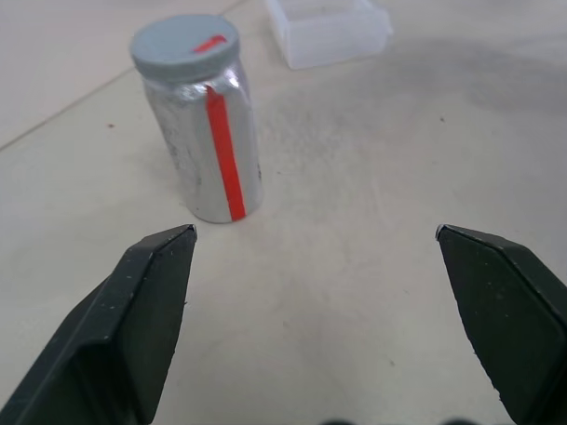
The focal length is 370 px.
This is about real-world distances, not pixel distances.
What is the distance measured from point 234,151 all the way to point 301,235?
0.063 metres

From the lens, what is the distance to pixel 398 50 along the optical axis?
34.4cm

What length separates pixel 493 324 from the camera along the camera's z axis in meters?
0.077

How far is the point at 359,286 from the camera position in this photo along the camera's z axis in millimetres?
195

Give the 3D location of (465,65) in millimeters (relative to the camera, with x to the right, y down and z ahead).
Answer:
(161, -131, 324)

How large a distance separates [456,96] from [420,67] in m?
0.047

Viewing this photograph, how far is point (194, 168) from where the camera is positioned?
19.8 centimetres

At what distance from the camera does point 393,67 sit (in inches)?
12.87

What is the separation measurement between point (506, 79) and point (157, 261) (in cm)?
34.2

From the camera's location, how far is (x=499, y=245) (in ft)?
0.257

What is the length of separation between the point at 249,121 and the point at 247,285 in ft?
0.294

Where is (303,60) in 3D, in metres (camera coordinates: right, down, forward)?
(0.018, -0.137, 0.331)

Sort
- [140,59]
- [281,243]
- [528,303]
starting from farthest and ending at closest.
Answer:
[281,243]
[140,59]
[528,303]

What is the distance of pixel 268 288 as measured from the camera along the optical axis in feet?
0.649

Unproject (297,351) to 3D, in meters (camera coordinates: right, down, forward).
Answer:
(0.007, 0.067, 0.174)

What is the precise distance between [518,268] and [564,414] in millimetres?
25

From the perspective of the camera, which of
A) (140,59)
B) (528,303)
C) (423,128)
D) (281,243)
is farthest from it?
(423,128)

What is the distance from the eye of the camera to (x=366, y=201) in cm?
23.3

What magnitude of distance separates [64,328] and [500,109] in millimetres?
322

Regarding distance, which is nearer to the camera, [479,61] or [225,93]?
[225,93]

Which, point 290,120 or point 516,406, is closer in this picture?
point 516,406

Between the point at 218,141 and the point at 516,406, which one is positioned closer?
the point at 516,406

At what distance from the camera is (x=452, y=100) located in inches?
11.60
